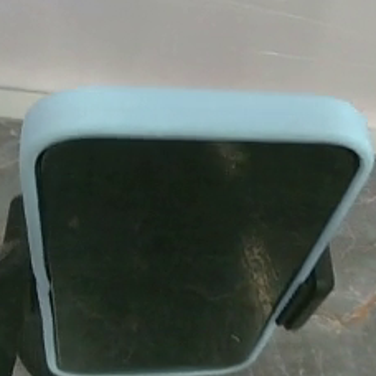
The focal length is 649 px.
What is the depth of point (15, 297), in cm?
13.8
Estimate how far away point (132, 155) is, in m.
0.126
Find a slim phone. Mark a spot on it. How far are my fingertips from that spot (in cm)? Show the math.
Where the fingertips would meet: at (211, 258), depth ≈ 14.9 cm
Slim phone: at (183, 233), depth ≈ 15.4 cm
Ahead = object depth - fingertip depth = 15.4 - 14.9 = 0.5 cm
Right of the fingertips ≈ -0.7 cm
Down from the fingertips ≈ -0.5 cm
Straight-line distance = sqrt(ahead^2 + right^2 + down^2) = sqrt(0.5^2 + (-0.7)^2 + (-0.5)^2) = 1.0 cm
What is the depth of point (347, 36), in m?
0.383
